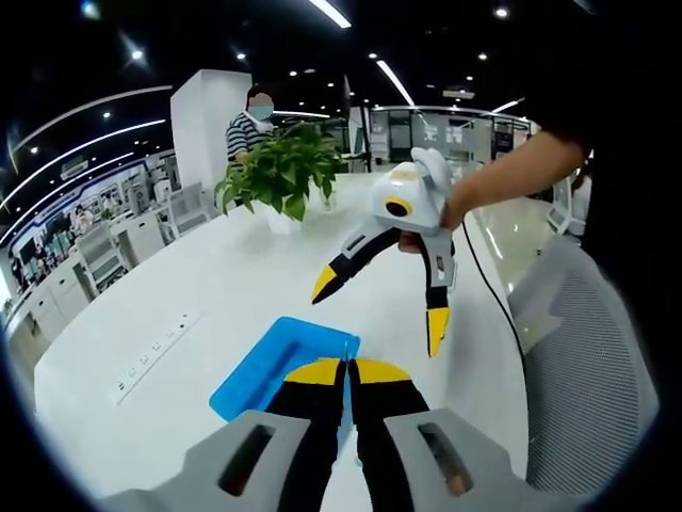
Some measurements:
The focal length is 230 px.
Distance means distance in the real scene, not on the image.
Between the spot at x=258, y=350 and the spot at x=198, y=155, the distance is 130.8in.
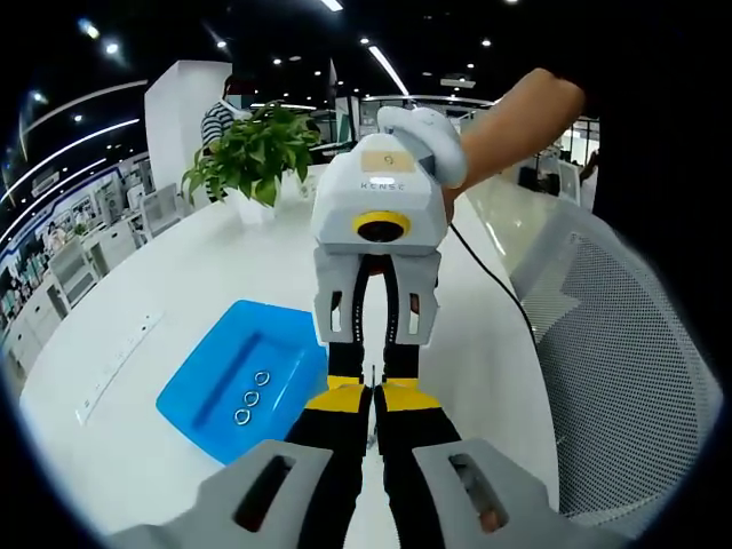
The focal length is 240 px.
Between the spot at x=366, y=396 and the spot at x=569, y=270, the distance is 13.4in.
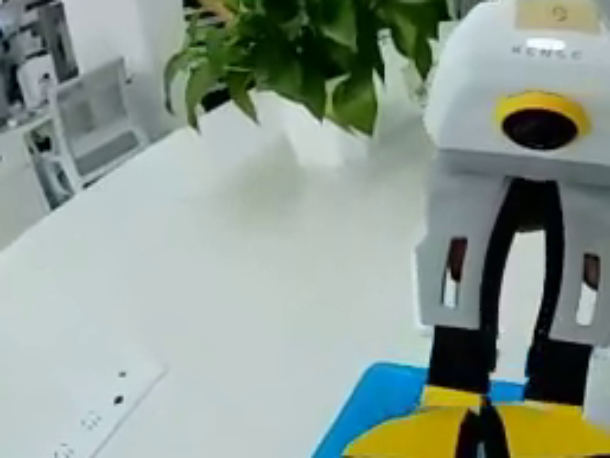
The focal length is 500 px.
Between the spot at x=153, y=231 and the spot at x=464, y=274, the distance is 23.6in.
